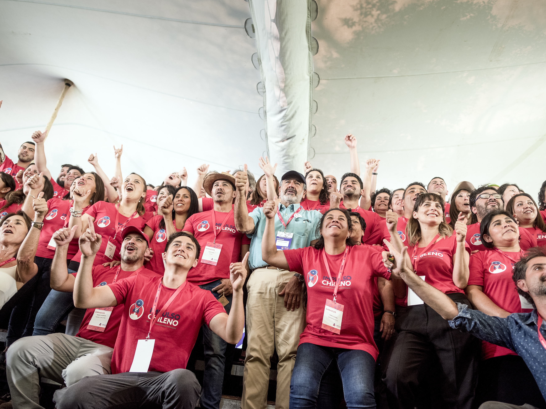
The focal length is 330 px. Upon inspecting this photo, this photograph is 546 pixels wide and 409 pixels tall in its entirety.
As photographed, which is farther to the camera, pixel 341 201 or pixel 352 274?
pixel 341 201

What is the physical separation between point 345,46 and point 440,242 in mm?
2613

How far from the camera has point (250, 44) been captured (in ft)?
13.6

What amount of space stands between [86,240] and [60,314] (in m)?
0.79

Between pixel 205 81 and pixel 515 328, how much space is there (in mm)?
4488

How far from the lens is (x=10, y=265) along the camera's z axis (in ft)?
8.29

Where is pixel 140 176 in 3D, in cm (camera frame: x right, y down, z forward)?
(-143, -30, 365)

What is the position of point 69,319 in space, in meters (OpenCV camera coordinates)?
(-1.50, 0.85, 2.48)

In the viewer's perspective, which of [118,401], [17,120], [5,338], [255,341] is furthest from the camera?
[17,120]

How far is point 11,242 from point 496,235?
3663mm

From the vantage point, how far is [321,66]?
165 inches

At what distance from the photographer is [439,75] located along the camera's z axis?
160 inches

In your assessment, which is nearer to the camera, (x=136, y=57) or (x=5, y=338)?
(x=5, y=338)

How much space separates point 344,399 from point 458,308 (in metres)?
0.98

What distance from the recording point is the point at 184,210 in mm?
3356

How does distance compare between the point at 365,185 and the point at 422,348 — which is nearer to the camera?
the point at 422,348

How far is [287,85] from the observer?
360 centimetres

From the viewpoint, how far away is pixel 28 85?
18.7 feet

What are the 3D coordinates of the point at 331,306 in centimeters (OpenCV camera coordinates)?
(37, 64, 209)

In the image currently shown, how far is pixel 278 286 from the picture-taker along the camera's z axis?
2.40 m

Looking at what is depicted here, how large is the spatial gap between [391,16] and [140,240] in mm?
3345

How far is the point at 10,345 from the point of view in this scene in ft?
8.09

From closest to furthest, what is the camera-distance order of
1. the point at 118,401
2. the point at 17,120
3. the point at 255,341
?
the point at 118,401 → the point at 255,341 → the point at 17,120
